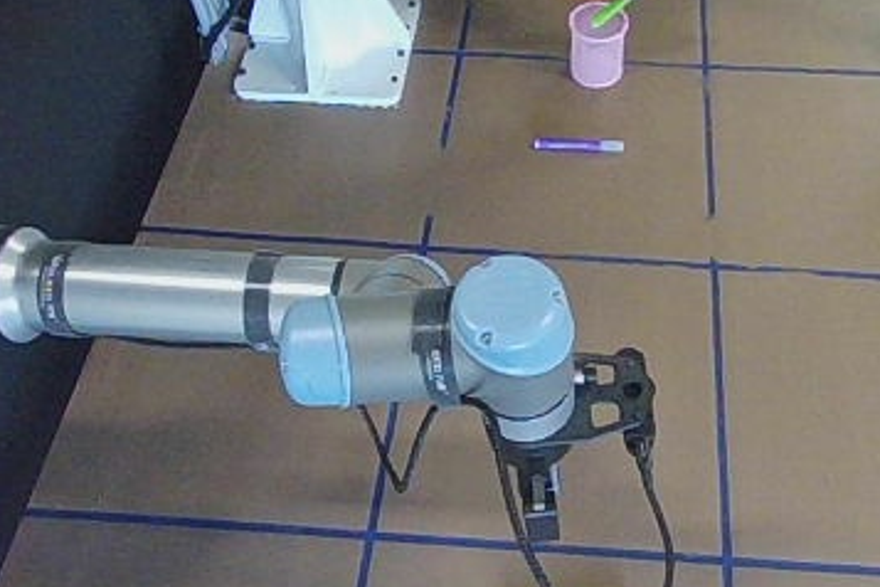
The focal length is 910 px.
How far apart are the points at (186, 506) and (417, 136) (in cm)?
62.2
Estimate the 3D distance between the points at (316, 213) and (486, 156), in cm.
26.1
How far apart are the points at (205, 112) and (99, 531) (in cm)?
65.9
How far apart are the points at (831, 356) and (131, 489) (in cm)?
86.1
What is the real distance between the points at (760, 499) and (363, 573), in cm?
45.5
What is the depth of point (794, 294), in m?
1.212
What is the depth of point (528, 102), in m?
1.416
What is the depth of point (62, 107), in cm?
121.5
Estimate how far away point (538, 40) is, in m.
1.499
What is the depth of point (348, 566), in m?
1.004
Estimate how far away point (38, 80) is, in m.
1.144
